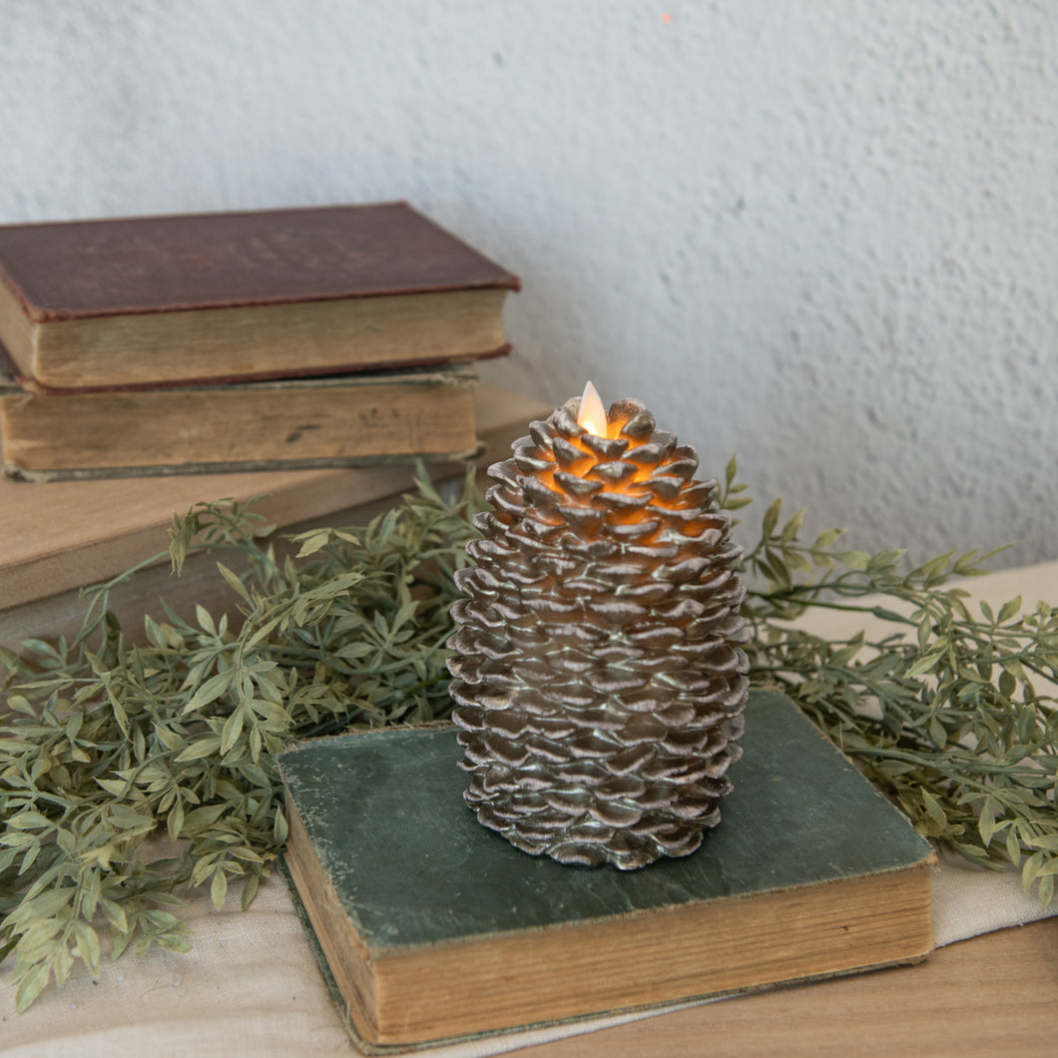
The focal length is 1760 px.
Tell me the distance from the viewpoint to the worn book cover near 591,929.
(A) 1886 millimetres
(B) 531 millimetres
(C) 1001 millimetres
Answer: (B) 531 millimetres
Is the worn book cover near 591,929 bigger than the pine cone candle near 601,646, or the other way around?
(A) the worn book cover
(B) the pine cone candle
Answer: (A) the worn book cover
width of the pine cone candle near 601,646?
(A) 26 millimetres
(B) 14 millimetres
(C) 89 millimetres
(D) 49 millimetres
Answer: (C) 89 millimetres
Give me the direct distance from the pine cone candle near 601,646 to the worn book cover near 591,929.
(A) 59 millimetres
(B) 85 millimetres
(C) 28 millimetres
(D) 41 millimetres
Answer: (B) 85 millimetres
Please report the distance between the lens and the pine cone candle near 601,646.
(A) 979 millimetres
(B) 531 millimetres
Answer: (B) 531 millimetres
